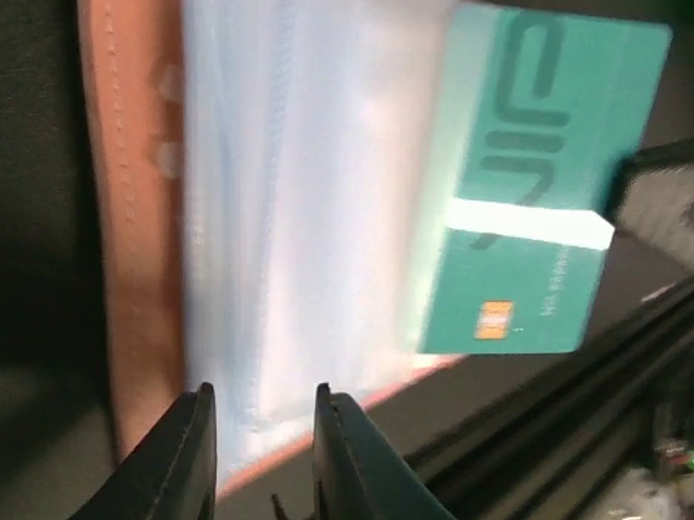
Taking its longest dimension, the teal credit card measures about 84 mm.
